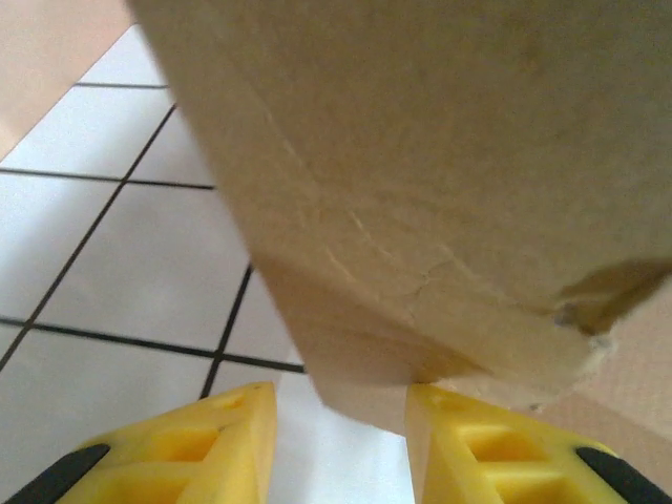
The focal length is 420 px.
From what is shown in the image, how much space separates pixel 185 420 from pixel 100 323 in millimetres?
151

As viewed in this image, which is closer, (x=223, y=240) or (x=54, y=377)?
(x=54, y=377)

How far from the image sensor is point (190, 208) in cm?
23.8

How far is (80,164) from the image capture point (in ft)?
0.885

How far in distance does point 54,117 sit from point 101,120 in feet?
0.130

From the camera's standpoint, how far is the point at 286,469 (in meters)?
0.154

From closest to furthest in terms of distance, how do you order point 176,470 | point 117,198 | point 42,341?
point 176,470
point 42,341
point 117,198

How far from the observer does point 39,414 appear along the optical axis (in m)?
0.174

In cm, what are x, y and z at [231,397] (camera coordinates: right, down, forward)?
(-2.1, 2.9, 8.3)

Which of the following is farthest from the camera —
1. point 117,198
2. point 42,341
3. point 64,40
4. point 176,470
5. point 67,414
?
point 64,40

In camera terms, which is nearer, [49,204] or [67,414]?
[67,414]

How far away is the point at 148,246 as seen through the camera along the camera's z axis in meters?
0.224

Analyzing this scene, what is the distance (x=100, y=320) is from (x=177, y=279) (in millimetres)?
40

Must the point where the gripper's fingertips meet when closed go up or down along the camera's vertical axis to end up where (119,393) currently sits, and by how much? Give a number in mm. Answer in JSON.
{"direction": "down", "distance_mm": 25}

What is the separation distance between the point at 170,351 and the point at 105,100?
227 mm

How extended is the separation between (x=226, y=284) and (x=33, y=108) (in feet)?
0.729

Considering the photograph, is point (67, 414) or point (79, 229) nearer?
point (67, 414)

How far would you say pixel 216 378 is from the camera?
0.582 ft

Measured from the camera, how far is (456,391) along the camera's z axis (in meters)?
0.094

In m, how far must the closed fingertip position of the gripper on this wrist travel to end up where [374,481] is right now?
0.075

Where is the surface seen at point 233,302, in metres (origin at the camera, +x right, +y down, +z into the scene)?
(-0.048, 0.023, 0.199)

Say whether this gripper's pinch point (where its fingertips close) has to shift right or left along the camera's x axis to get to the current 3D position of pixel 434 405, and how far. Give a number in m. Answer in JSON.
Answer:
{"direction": "right", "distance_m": 0.018}

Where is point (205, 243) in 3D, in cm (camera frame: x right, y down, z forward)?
(-6.9, -0.6, 22.2)

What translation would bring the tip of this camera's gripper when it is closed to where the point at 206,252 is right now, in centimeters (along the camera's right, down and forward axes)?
(-6.9, -3.5, 12.5)

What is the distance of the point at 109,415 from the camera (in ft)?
0.562

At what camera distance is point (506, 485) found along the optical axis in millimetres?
58
